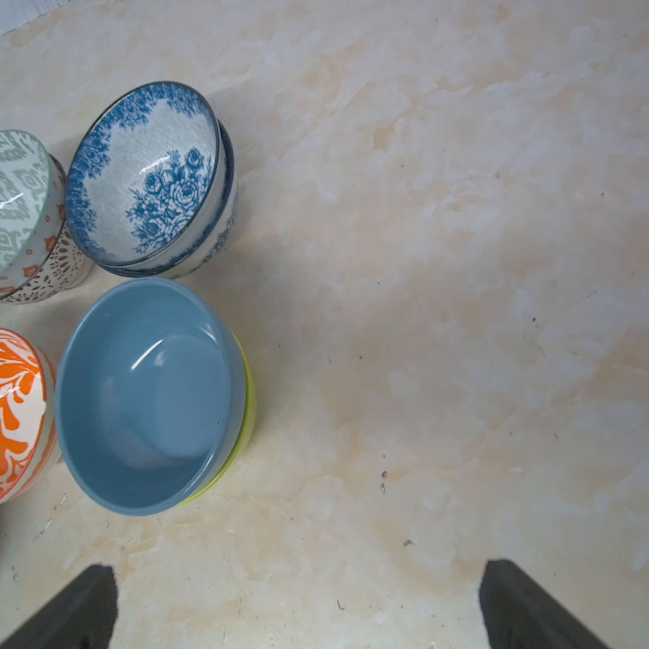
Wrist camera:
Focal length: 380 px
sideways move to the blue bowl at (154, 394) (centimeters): left by 9.1
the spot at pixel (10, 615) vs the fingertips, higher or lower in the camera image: lower
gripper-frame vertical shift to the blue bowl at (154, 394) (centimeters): down by 4.6
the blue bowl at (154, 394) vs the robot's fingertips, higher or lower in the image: higher
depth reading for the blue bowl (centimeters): 24.3
